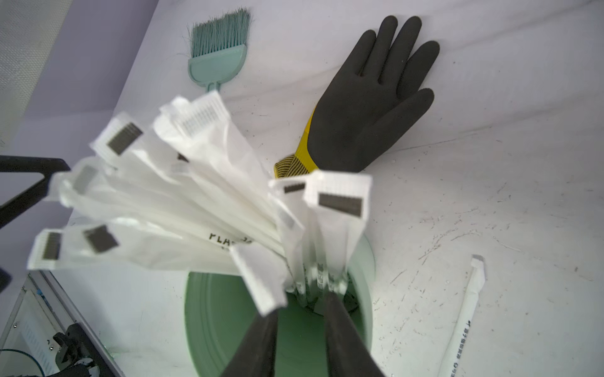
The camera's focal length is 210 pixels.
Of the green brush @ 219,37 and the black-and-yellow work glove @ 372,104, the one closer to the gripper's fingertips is the black-and-yellow work glove.
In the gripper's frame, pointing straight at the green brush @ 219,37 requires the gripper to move up.
